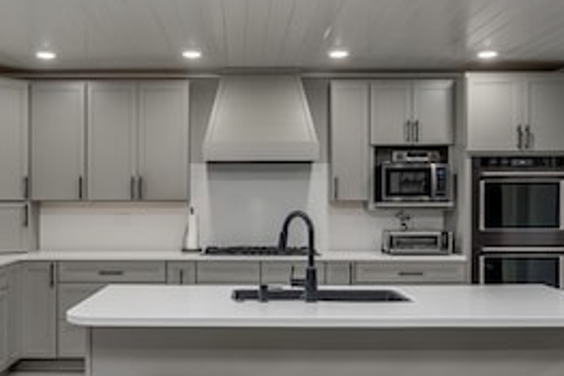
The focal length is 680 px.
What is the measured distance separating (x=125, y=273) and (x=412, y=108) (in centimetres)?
267

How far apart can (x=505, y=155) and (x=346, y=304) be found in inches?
119

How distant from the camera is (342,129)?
18.6 feet

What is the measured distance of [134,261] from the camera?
5.53 m

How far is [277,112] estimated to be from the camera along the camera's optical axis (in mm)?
5623

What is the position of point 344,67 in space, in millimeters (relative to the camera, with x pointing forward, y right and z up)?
(5623, 525, 982)

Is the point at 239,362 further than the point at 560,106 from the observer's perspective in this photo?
No

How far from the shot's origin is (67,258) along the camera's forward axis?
18.4 feet

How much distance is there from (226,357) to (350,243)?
10.4 ft

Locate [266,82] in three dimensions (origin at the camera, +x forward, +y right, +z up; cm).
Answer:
(572, -11, 86)

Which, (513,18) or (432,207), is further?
(432,207)

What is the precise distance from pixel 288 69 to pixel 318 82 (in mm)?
301

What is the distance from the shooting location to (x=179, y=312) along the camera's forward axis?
2.70 meters

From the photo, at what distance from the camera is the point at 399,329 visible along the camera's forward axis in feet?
9.15

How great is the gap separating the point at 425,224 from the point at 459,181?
54 cm

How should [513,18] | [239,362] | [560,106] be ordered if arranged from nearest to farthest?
1. [239,362]
2. [513,18]
3. [560,106]

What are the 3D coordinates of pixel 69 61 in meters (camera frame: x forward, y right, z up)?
(5.57, -1.63, 0.98)

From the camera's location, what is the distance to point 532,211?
5.31 m

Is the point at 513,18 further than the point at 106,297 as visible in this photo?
Yes

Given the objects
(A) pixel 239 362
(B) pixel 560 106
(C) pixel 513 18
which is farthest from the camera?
(B) pixel 560 106

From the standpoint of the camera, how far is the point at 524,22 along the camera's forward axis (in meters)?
4.12

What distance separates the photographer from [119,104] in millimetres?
5860

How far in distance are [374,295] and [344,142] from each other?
102 inches
